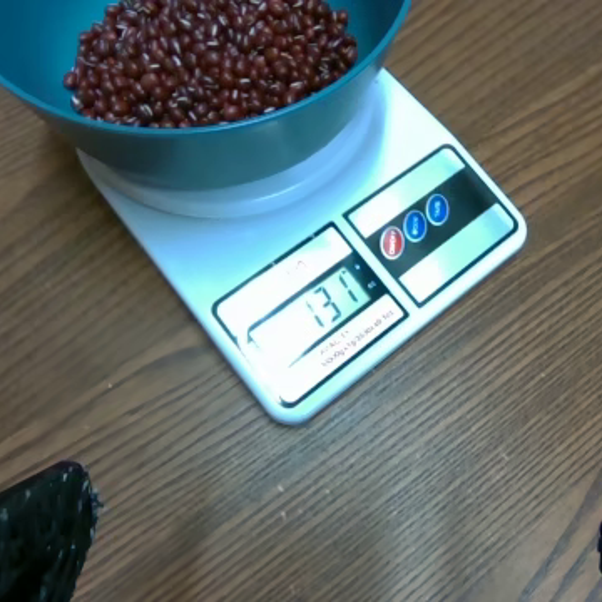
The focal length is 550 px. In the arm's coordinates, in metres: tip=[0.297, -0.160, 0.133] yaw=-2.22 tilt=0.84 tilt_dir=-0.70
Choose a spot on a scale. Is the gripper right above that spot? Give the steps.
Scale: at (318, 258)
Going straight down, the gripper lands at: (337, 510)
Offset right in the image ≈ -0.012 m
Offset up in the image ≈ 0.105 m
Image right, in the arm's axes = (cos(yaw), sin(yaw)) = (cos(-2.22), sin(-2.22)) = (-0.605, -0.797)
Image up, in the arm's axes = (-sin(yaw), cos(yaw)) = (0.797, -0.605)
Move = offset right * image right + offset up * image up = -0.012 * (-0.605, -0.797) + 0.105 * (0.797, -0.605) = (0.091, -0.054) m
Target = tip + move = (0.297, -0.160) + (0.091, -0.054) = (0.388, -0.214) m
Distance to move = sqrt(0.091^2 + (-0.054)^2) = 0.106 m
Lined up (within 0.02 m)? 0.106 >= 0.02, so no
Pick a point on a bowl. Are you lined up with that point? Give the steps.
Bowl: at (17, 34)
Going straight down, the gripper lands at: (337, 510)
Offset right in the image ≈ -0.131 m
Offset up in the image ≈ 0.169 m
Image right, in the arm's axes = (cos(yaw), sin(yaw)) = (cos(-2.22), sin(-2.22)) = (-0.605, -0.797)
Image up, in the arm's axes = (-sin(yaw), cos(yaw)) = (0.797, -0.605)
Move = offset right * image right + offset up * image up = -0.131 * (-0.605, -0.797) + 0.169 * (0.797, -0.605) = (0.214, 0.002) m
Target = tip + move = (0.297, -0.160) + (0.214, 0.002) = (0.511, -0.158) m
Distance to move = sqrt(0.214^2 + 0.002^2) = 0.214 m
Lined up (within 0.02 m)? 0.214 >= 0.02, so no
